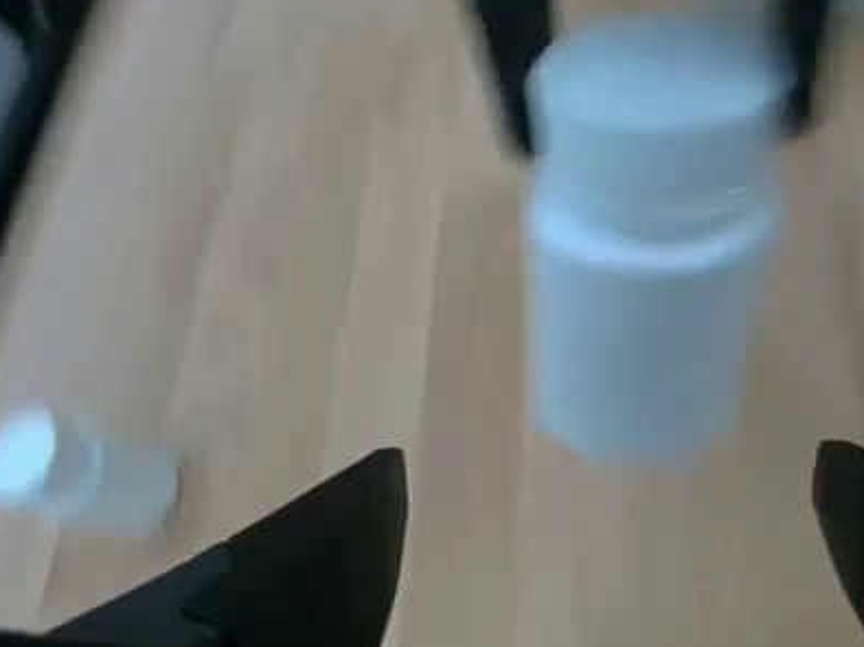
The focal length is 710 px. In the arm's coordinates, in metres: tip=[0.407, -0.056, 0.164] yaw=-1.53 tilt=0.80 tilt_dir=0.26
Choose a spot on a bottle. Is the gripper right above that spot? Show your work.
Bottle: pixel (658, 84)
Spot straight below the gripper: (675, 583)
Gap right in the picture ≈ 0.014 m (as if seen from straight overhead; perspective puts the point's pixel left of the landing spot)
Gap up in the picture ≈ 0.039 m
Picture right, in the arm's axes = (cos(yaw), sin(yaw)) = (cos(-1.53), sin(-1.53)) = (0.041, -0.999)
Picture up, in the arm's axes = (-sin(yaw), cos(yaw)) = (0.999, 0.041)
Move = gap right × picture right + gap up × picture up = 0.014 × (0.041, -0.999) + 0.039 × (0.999, 0.041) = (0.040, -0.012) m
New position = tip + move = (0.407, -0.056) + (0.040, -0.012) = (0.447, -0.068) m
Length of the move = √(0.040² + (-0.012)²) = 0.042 m
Lined up (within 0.02 m)? 0.042 ≥ 0.02, so no
